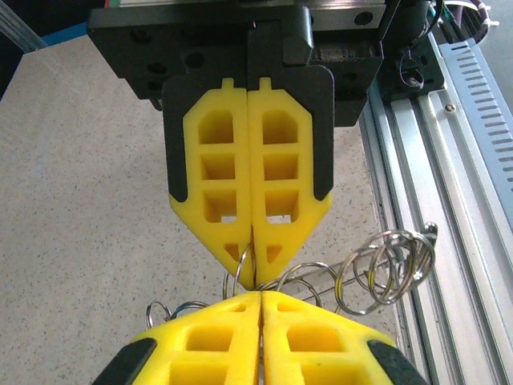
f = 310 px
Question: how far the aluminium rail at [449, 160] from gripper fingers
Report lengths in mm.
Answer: 312 mm

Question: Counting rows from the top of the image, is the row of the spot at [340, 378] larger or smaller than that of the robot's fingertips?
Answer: larger

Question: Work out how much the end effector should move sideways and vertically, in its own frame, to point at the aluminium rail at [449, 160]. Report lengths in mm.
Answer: right 196 mm, down 45 mm

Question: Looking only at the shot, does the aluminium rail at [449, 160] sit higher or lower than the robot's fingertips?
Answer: higher

